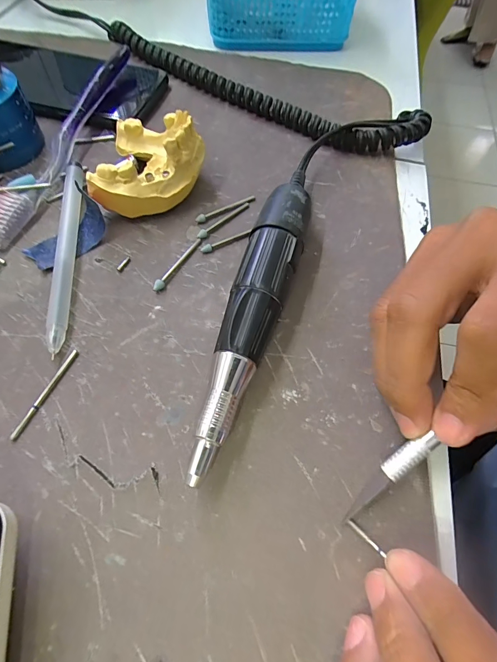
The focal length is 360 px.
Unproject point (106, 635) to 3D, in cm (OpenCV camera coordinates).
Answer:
(-4.7, 10.1, 12.0)

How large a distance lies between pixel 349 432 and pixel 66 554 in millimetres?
119

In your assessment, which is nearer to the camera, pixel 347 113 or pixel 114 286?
pixel 114 286

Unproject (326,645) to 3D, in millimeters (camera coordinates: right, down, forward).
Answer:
(26, 106, 121)

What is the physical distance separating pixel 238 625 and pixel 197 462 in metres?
0.055

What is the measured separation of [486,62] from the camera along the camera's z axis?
75.74 inches

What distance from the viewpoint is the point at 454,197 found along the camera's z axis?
1.418 m

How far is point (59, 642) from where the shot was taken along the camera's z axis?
0.388ft

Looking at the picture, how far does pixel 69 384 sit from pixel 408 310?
145 mm

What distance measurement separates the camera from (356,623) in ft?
0.387

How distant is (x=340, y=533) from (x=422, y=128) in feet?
0.848

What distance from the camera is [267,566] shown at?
13.1 centimetres

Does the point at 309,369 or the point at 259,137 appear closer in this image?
the point at 309,369

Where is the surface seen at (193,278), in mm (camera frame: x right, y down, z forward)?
(-30, -29, 193)

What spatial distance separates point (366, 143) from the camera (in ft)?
0.808

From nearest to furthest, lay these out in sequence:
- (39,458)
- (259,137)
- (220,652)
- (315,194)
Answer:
(220,652) < (39,458) < (315,194) < (259,137)

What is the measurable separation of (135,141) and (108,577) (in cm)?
23.4

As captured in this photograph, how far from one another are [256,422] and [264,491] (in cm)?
2.7

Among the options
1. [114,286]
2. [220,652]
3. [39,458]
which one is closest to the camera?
[220,652]

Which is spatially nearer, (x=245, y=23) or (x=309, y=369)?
(x=309, y=369)

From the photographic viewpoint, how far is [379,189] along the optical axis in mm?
235

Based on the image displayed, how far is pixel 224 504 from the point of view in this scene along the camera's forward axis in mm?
141

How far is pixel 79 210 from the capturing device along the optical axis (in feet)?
0.671
